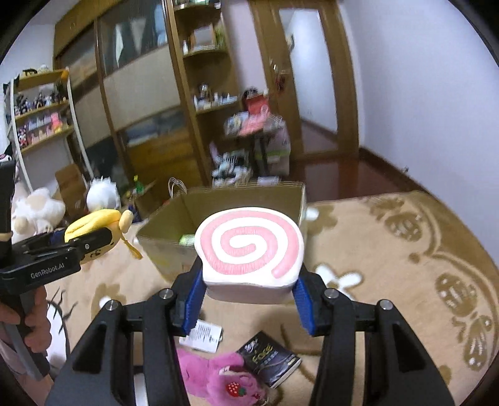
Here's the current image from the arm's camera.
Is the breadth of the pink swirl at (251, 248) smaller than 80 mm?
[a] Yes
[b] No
a
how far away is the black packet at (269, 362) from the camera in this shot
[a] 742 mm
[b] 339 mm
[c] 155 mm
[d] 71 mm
c
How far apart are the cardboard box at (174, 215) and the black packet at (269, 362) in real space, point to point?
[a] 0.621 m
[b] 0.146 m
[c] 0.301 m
c
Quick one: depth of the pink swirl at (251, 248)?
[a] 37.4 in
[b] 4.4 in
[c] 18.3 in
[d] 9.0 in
b
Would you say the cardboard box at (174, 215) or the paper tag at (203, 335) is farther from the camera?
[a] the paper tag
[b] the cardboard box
b
